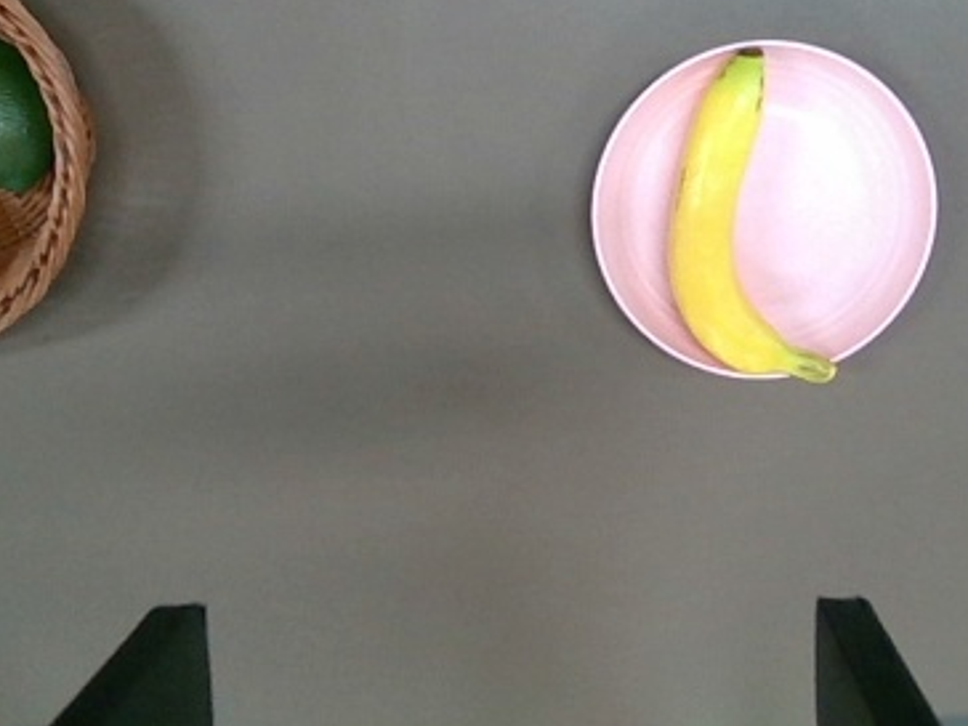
TCP vertical move in camera frame for the banana at column 714, row 222: up
end effector to the banana at column 714, row 222 axial: 42 cm
side offset the banana at column 714, row 222: 9 cm to the right
